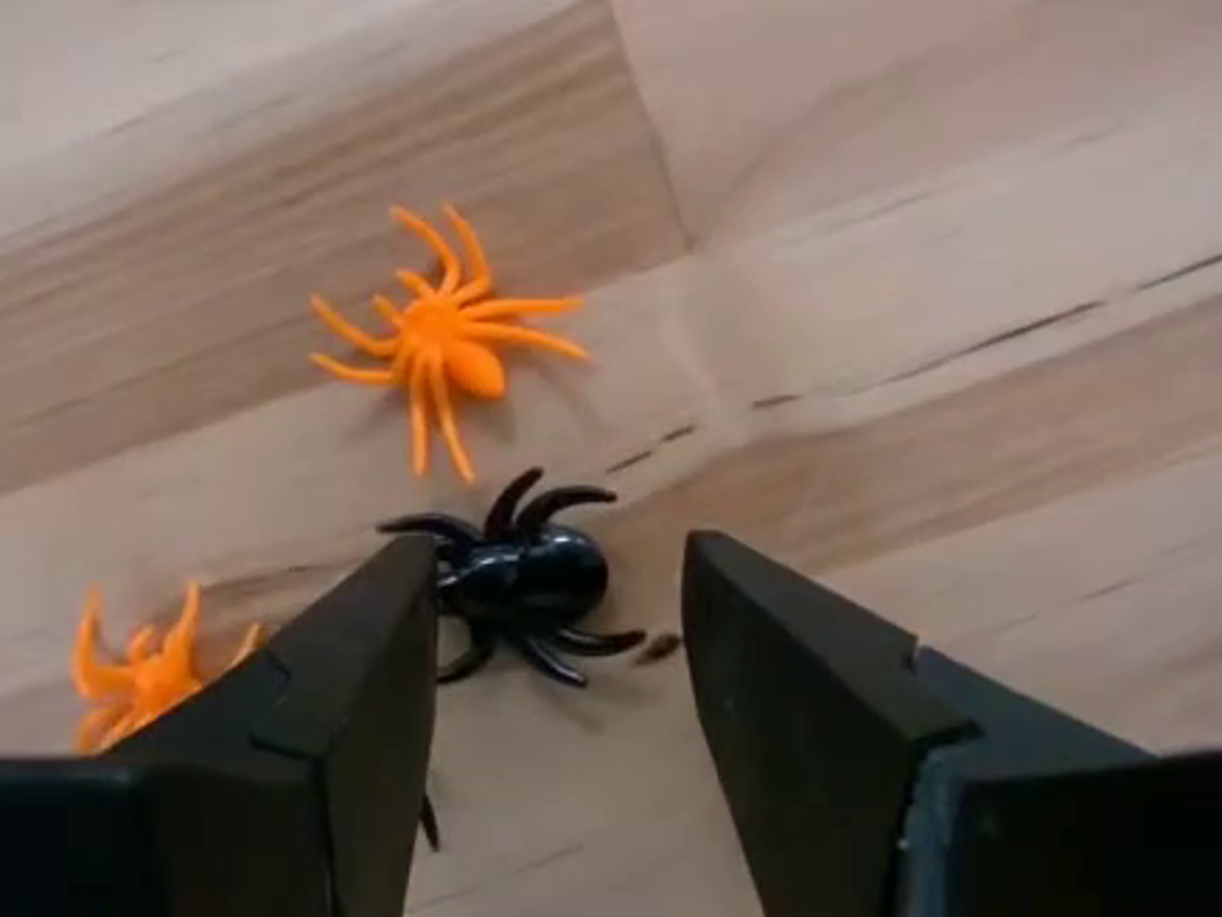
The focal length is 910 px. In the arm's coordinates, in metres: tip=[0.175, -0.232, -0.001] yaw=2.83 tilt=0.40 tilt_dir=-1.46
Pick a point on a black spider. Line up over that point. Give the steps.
Black spider: at (522, 567)
Where the gripper would land: (580, 558)
Error right in the picture ≈ -0.008 m
Error up in the picture ≈ -0.002 m
Picture right, in the arm's axes = (cos(yaw), sin(yaw)) = (cos(2.83), sin(2.83)) = (-0.952, 0.307)
Picture up, in the arm's axes = (-sin(yaw), cos(yaw)) = (-0.307, -0.952)
Move = error right × picture right + error up × picture up = -0.008 × (-0.952, 0.307) + (-0.002) × (-0.307, -0.952) = (0.008, -0.001) m
Goal = tip + move = (0.175, -0.232) + (0.008, -0.001) = (0.183, -0.233) m
Length of the move = √(0.008² + (-0.001)²) = 0.008 m
Lined up before the move (within 0.02 m)? 0.008 < 0.02, so yes
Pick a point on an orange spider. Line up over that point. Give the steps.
Orange spider: at (449, 326)
Where the gripper would land: (580, 558)
Error right in the picture ≈ -0.017 m
Error up in the picture ≈ 0.029 m
Picture right, in the arm's axes = (cos(yaw), sin(yaw)) = (cos(2.83), sin(2.83)) = (-0.952, 0.307)
Picture up, in the arm's axes = (-sin(yaw), cos(yaw)) = (-0.307, -0.952)
Move = error right × picture right + error up × picture up = -0.017 × (-0.952, 0.307) + 0.029 × (-0.307, -0.952) = (0.007, -0.033) m
Goal = tip + move = (0.175, -0.232) + (0.007, -0.033) = (0.182, -0.265) m
Length of the move = √(0.007² + (-0.033)²) = 0.034 m
Lined up before the move (within 0.02 m)? 0.034 ≥ 0.02, so no
